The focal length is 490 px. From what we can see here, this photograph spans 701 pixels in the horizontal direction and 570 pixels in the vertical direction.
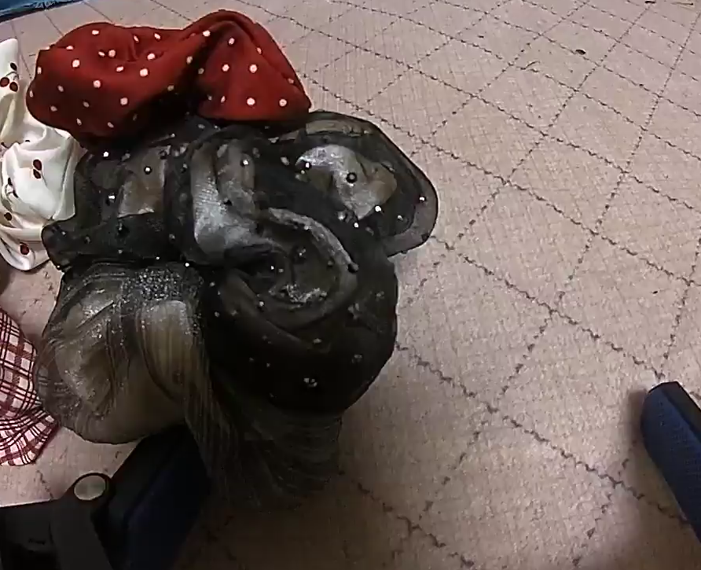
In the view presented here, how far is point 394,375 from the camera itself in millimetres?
117

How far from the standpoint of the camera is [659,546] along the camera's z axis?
80 mm

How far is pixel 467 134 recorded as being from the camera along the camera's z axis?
0.548 feet

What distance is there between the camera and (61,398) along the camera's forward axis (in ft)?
0.29

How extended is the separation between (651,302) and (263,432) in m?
0.11

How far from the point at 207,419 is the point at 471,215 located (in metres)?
0.10

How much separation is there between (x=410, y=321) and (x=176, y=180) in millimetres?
69

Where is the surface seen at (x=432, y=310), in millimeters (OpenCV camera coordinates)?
(22, 7, 127)

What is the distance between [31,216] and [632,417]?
189 millimetres

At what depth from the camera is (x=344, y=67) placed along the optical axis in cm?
20.2

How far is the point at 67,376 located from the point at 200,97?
6.8 cm

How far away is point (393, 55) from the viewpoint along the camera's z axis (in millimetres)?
205

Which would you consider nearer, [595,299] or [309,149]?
[309,149]

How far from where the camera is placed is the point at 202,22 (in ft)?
0.33

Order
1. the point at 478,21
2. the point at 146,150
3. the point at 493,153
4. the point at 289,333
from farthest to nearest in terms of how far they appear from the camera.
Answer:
the point at 478,21 → the point at 493,153 → the point at 146,150 → the point at 289,333

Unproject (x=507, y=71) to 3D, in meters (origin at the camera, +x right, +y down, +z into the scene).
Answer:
(0.067, -0.094, 0.190)

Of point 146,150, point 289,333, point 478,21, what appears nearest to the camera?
point 289,333

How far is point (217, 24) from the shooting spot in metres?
0.10

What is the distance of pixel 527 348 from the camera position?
0.382 feet

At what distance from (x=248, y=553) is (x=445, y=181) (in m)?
0.12

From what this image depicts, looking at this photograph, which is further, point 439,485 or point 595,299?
point 595,299

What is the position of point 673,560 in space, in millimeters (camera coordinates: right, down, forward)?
(68, 65, 77)

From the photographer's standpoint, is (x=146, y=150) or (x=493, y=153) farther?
(x=493, y=153)
